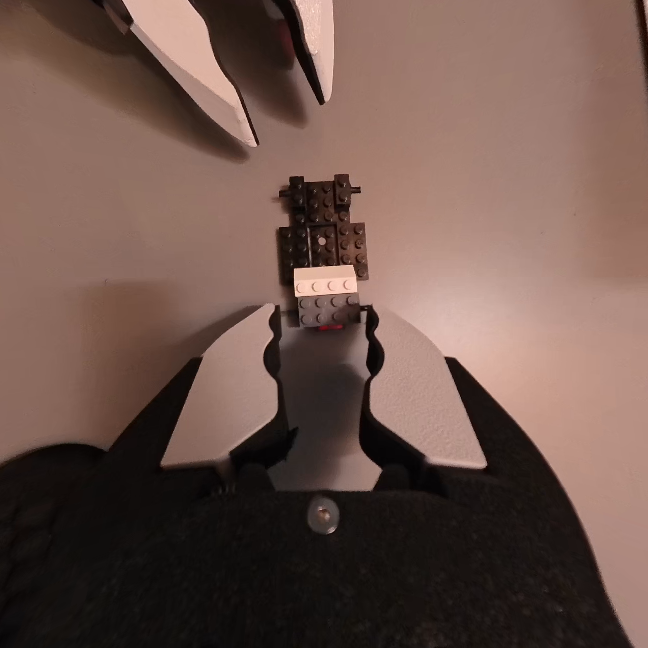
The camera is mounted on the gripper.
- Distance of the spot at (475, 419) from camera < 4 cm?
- no
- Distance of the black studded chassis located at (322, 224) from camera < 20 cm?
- yes
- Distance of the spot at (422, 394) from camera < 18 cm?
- yes
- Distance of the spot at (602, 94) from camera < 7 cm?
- no
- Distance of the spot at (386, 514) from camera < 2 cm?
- no
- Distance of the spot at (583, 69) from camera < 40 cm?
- yes
